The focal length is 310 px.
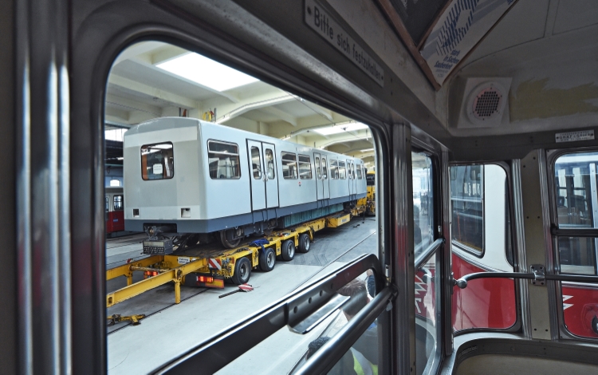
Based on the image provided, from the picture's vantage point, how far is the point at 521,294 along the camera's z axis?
2.68 metres

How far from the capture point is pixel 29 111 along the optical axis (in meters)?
0.34

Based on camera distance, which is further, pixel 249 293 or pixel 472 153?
pixel 249 293

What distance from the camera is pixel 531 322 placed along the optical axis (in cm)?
263

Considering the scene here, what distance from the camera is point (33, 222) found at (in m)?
0.34

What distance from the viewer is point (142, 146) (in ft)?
19.7

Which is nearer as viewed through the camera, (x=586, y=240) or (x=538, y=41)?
(x=538, y=41)

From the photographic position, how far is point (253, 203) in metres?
6.92

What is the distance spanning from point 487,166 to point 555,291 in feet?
4.45

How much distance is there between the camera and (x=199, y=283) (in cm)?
604

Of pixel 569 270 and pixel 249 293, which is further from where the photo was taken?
pixel 249 293

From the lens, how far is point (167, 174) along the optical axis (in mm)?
5898

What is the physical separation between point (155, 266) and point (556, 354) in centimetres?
559

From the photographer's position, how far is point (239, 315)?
4.48 metres

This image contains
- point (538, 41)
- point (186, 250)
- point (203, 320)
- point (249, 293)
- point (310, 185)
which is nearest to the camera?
point (538, 41)

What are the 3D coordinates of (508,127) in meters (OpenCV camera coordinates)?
(1.66, -0.48, 2.50)

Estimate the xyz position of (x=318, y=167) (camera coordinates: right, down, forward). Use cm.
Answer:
(62, -64, 995)

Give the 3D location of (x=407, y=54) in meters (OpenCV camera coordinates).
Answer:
(0.49, -0.59, 1.41)

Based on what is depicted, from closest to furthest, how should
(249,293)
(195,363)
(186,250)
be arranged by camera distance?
1. (195,363)
2. (249,293)
3. (186,250)

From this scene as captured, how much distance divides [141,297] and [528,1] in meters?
6.45

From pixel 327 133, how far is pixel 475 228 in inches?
401

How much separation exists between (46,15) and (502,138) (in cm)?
294

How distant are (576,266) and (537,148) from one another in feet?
3.83
